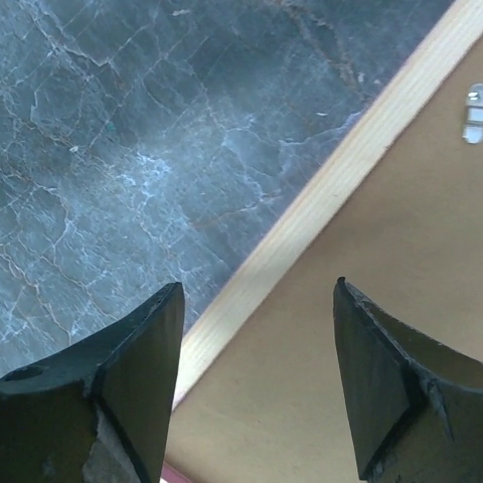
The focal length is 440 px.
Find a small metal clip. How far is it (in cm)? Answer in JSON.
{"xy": [480, 93], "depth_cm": 17.4}
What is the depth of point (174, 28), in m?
0.178
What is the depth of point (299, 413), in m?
0.192
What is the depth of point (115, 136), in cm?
18.4
